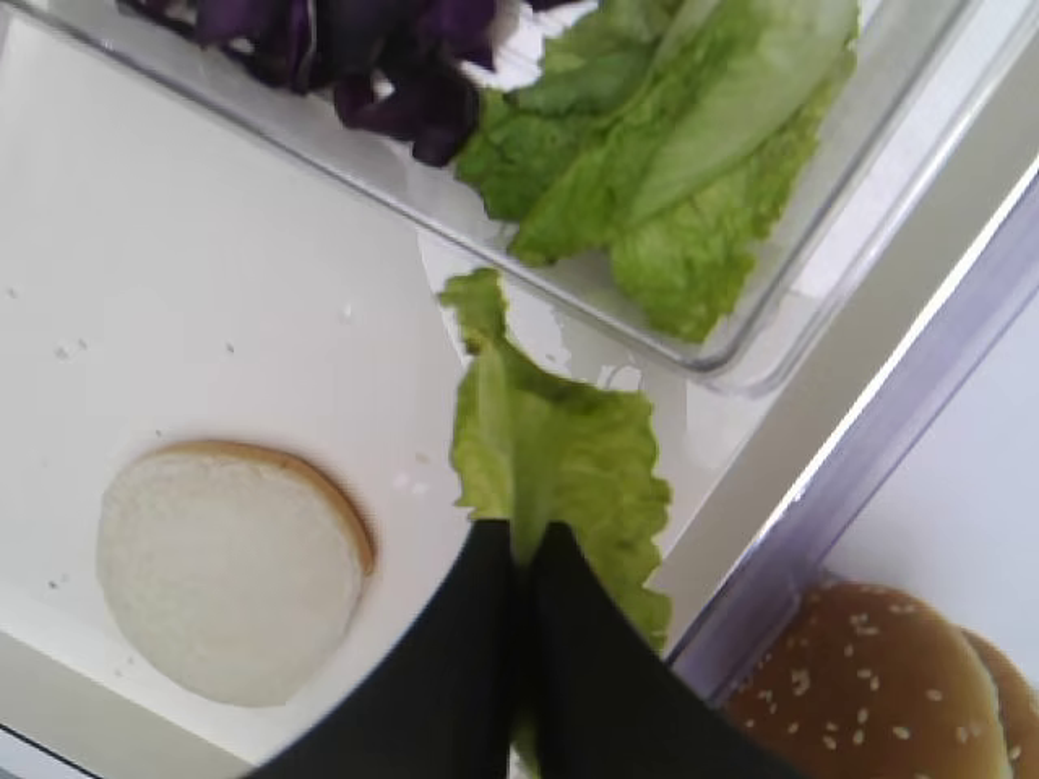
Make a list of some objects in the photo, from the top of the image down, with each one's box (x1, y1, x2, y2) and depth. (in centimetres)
- clear plastic container: [0, 0, 979, 386], 18.7 cm
- purple cabbage: [120, 0, 497, 167], 19.1 cm
- clear plastic container: [670, 159, 1039, 704], 21.8 cm
- white bun half: [96, 443, 372, 708], 24.3 cm
- sesame burger bun: [727, 583, 1013, 779], 17.1 cm

